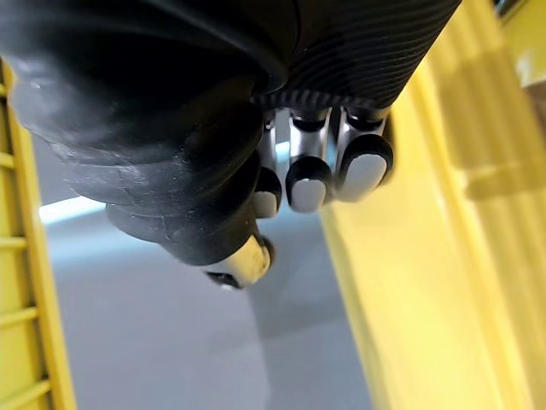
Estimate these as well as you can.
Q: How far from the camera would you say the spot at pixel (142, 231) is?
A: 8.3 centimetres
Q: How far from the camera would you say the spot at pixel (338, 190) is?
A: 12.9 centimetres
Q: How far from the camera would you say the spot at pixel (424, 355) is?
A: 14.7 centimetres
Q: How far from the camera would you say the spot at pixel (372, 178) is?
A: 11.8 centimetres
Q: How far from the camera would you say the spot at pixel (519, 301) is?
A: 8.6 centimetres
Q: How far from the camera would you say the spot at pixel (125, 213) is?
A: 8.0 centimetres
